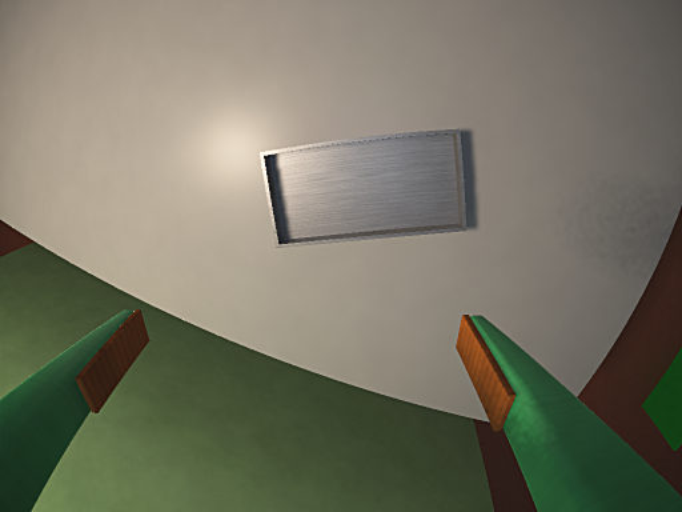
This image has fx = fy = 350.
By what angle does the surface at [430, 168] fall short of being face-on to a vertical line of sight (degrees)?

0 degrees

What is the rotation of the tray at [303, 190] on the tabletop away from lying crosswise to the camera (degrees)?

7 degrees

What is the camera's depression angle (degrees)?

70 degrees

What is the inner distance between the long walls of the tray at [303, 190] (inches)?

4.4 in

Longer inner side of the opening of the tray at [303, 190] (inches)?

8.9 in

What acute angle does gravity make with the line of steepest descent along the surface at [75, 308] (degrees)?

0 degrees

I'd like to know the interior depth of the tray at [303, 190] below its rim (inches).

0.9 in

